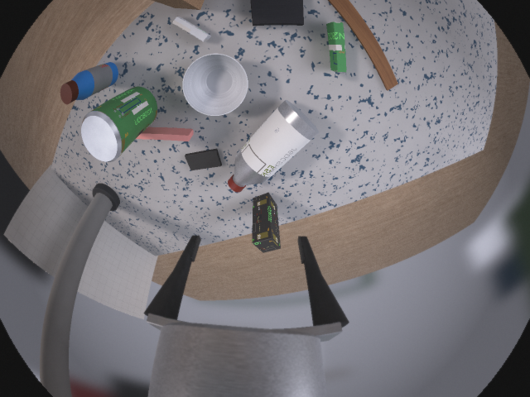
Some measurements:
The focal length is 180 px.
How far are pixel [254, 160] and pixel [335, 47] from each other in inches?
about 7.5 in
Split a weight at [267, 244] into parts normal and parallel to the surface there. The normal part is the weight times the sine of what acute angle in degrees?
about 89°
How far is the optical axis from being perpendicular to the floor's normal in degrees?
about 44°
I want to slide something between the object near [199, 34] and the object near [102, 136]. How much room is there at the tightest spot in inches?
about 4.2 in
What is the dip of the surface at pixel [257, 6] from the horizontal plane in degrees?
about 0°
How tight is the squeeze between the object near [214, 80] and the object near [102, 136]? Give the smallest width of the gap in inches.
about 2.5 in
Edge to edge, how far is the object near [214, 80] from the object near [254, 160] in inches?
about 1.7 in
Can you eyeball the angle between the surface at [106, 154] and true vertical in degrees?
about 90°
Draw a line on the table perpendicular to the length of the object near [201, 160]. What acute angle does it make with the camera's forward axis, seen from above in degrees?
about 6°
